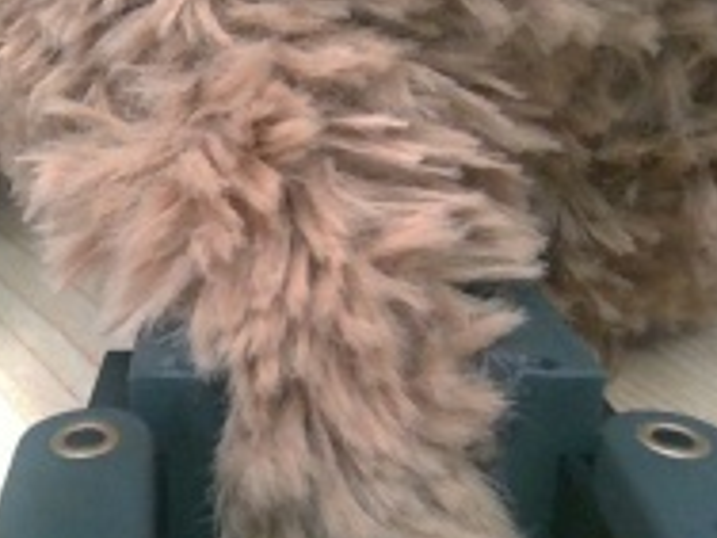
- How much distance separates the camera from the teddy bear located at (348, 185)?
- Approx. 3 inches
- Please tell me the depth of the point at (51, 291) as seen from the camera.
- Approx. 6 inches
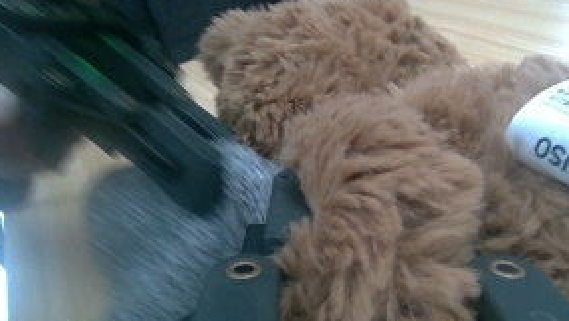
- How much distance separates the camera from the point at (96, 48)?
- Approx. 7 inches
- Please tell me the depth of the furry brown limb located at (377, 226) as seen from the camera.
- Approx. 3 inches
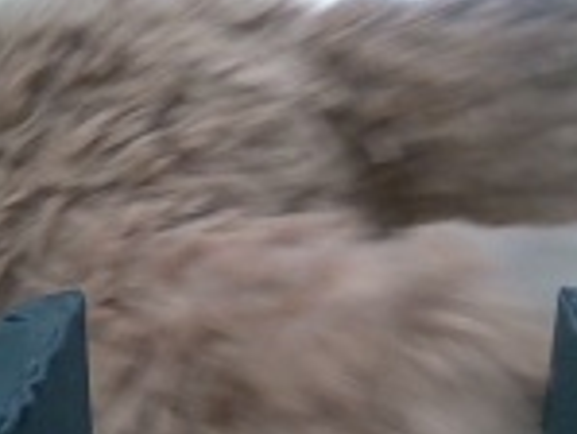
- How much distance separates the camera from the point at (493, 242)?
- Approx. 11 inches
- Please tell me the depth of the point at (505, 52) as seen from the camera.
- Approx. 7 inches
